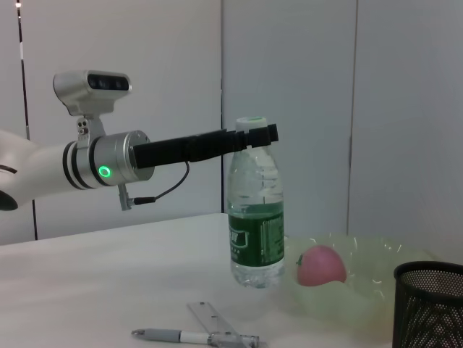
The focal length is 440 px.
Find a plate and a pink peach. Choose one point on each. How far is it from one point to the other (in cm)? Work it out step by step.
Plate: pixel (366, 289), depth ≈ 60.8 cm
Pink peach: pixel (321, 264), depth ≈ 57.4 cm
Difference across the image ≈ 7.9 cm
Depth difference = 60.8 − 57.4 = 3.4 cm
Distance = √(difference across the image² + depth difference²) = √(7.9² + 3.4²) = 8.6 cm
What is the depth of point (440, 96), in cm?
55.8
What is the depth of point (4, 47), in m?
0.79
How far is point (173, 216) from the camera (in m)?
1.01
